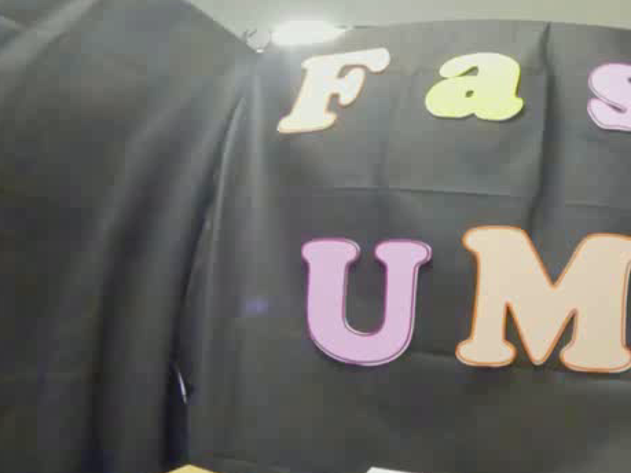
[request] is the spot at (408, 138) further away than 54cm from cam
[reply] Yep
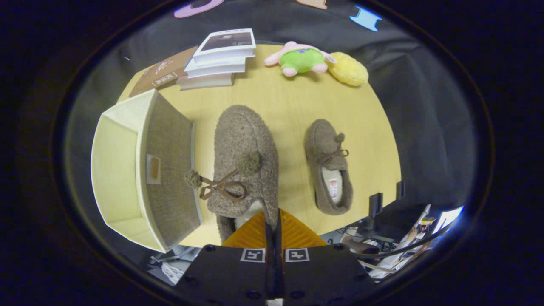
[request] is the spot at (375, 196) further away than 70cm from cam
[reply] Nope
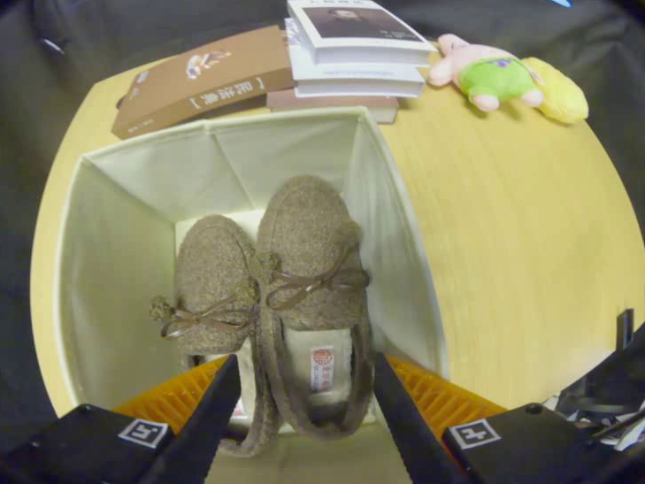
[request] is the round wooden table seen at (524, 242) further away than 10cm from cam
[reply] Yep
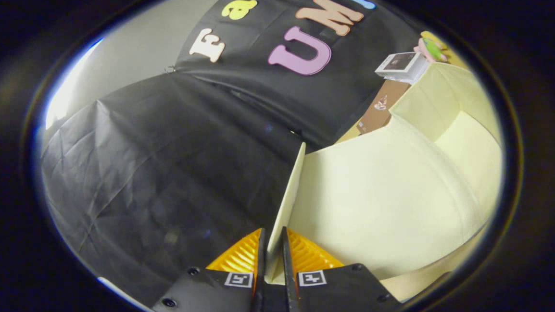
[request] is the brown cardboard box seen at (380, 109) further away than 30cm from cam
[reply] Yep
